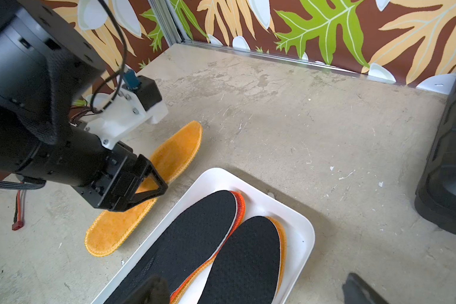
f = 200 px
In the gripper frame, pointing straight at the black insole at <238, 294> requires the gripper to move down.
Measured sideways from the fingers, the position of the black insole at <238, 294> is 1.7 cm left.
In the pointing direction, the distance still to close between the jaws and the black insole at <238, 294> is 8.3 cm.
